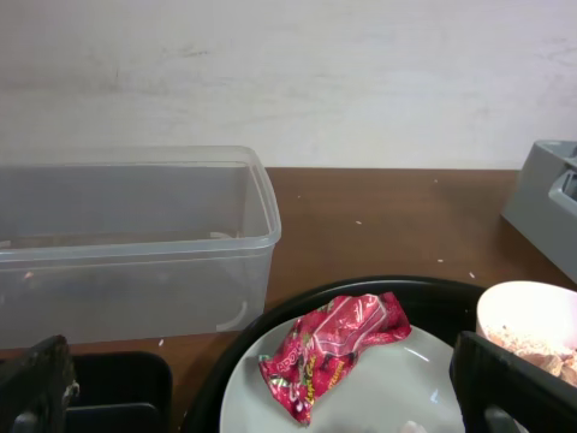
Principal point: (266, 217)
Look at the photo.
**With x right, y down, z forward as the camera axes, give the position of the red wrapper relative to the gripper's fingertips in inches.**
(2.8, 1.6, 7.1)

